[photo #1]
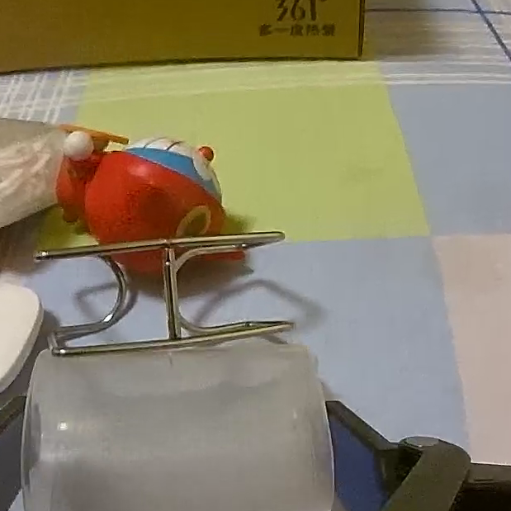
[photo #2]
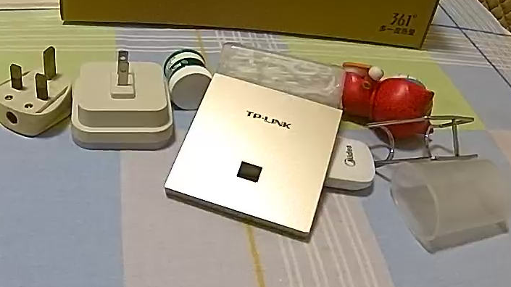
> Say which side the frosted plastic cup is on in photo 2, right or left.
Right.
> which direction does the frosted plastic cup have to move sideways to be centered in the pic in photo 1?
Right.
